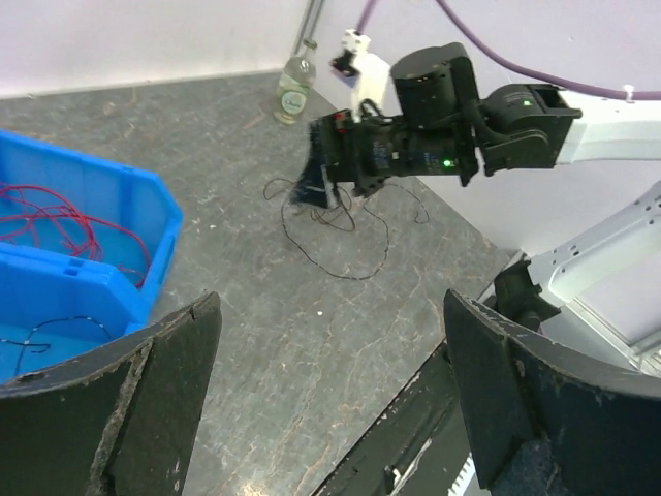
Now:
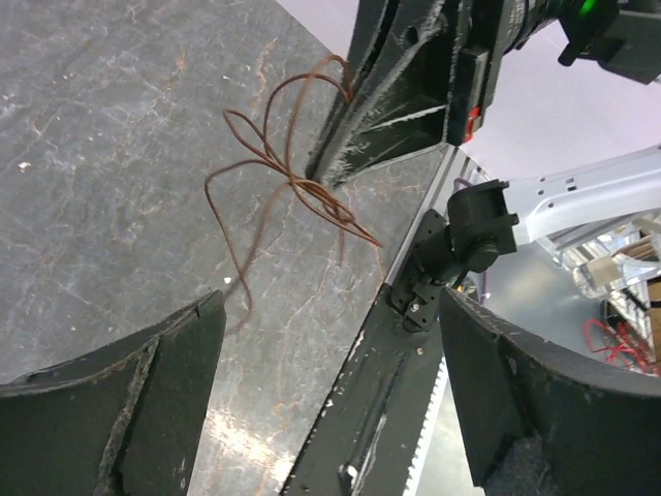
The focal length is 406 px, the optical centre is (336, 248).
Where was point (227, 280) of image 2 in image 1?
[320, 313]
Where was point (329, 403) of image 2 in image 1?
[384, 416]
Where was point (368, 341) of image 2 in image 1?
[423, 381]
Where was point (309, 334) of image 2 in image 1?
[374, 363]
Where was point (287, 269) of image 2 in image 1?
[364, 315]
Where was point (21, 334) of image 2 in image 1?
hidden
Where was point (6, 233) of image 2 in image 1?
[197, 260]
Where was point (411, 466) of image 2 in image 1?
[451, 489]
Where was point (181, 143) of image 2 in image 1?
[302, 225]
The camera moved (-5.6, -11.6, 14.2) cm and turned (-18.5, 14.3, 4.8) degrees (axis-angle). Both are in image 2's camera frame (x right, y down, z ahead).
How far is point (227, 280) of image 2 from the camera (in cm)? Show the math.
In image 1: (320, 313)
Lens distortion: small
Without the rotation = (320, 313) rotated by (18.5, -14.3, -4.8) degrees = (215, 186)
Disparity in y = 186 - 280 = -94 px
Pixels from centre = 186 - 248 = -62 px
Depth = (focal length * move down - pixels from centre * move ahead) / disparity = (406 * (-11.6) - (-62) * 14.2) / (-94) = (-4709.6 - (-880.4)) / (-94) = -3829.2 / (-94) = 40.7 cm
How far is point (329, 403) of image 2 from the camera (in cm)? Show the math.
In image 1: (384, 416)
Lens distortion: small
Without the rotation = (384, 416) rotated by (18.5, -14.3, -4.8) degrees = (289, 276)
Disparity in y = 276 - 403 = -127 px
Pixels from centre = 276 - 248 = 28 px
Depth = (focal length * move down - pixels from centre * move ahead) / disparity = (406 * (-11.6) - 28 * 14.2) / (-127) = (-4709.6 - 397.6) / (-127) = -5107.2 / (-127) = 40.2 cm
